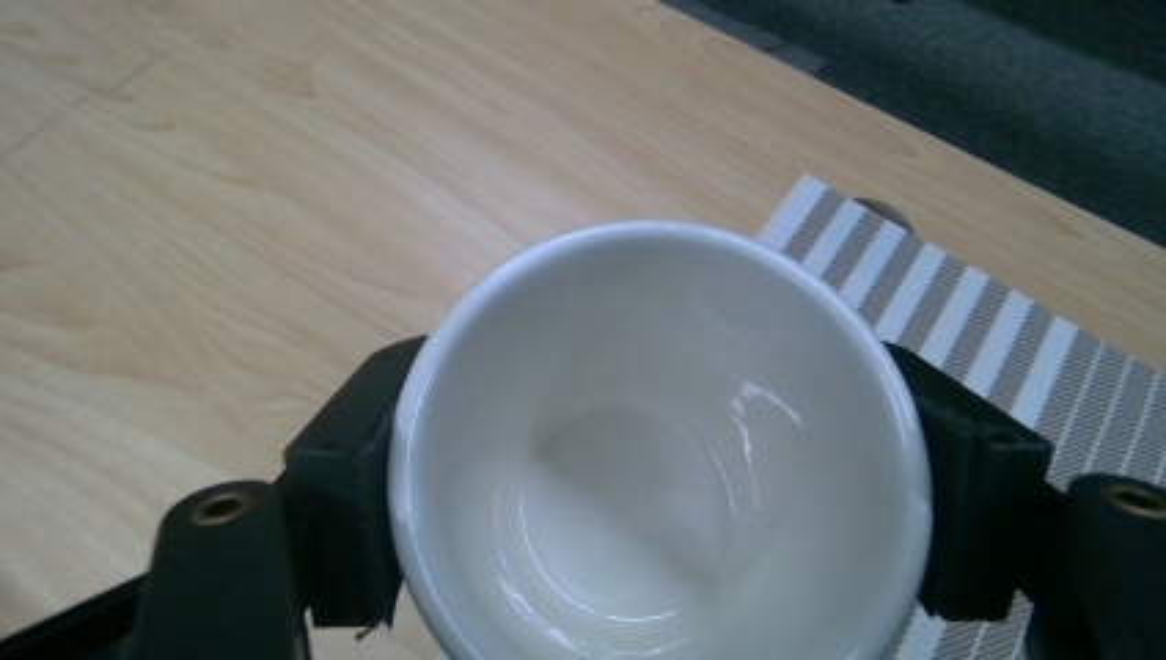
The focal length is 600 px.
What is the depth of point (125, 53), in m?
0.346
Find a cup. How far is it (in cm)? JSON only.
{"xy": [661, 444], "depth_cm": 9.4}
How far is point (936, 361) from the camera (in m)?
0.279
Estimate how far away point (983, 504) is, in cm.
6.7
